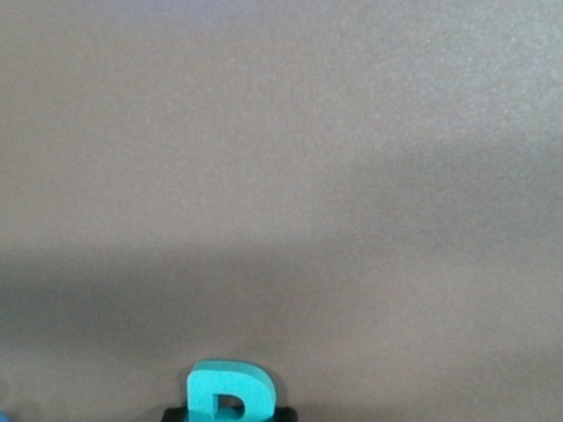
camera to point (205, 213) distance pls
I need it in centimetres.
15.4
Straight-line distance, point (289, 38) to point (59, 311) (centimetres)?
10.8
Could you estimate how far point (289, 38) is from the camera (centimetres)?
14.8
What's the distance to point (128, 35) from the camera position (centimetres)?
15.3
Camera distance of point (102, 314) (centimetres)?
16.0
